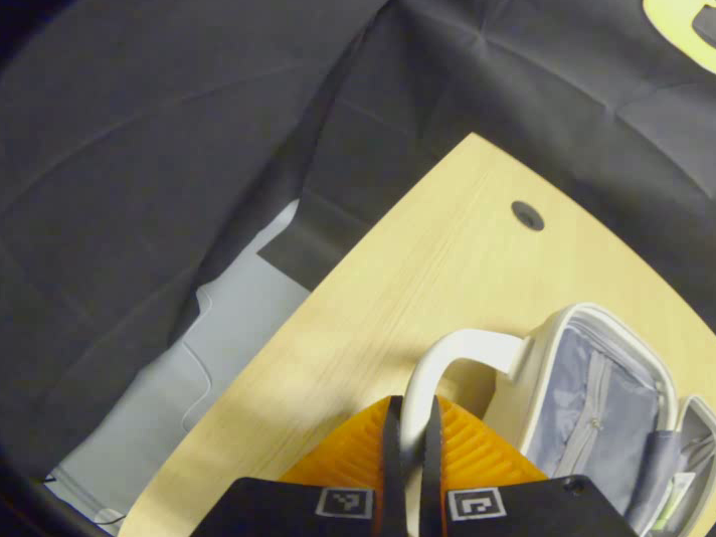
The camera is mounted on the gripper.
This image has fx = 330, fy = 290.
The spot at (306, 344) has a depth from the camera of 27.3 cm.
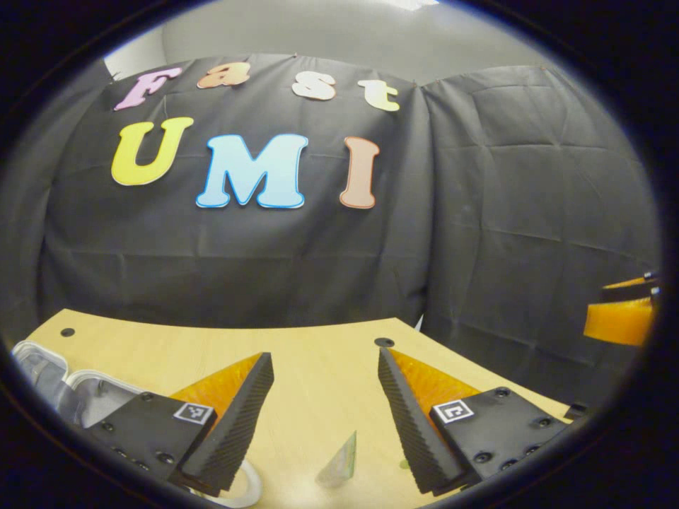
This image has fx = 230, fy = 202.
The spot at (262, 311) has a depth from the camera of 80.2 cm.
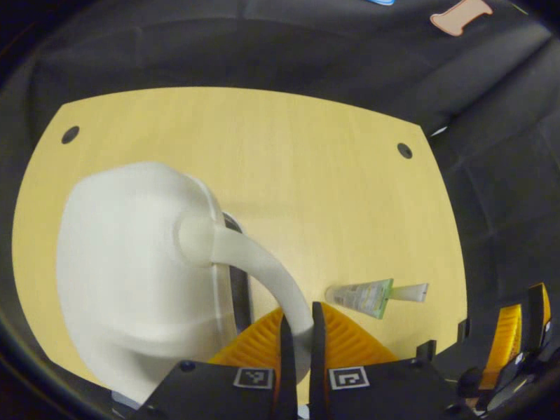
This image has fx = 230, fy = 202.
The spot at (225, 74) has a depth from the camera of 64.1 cm.
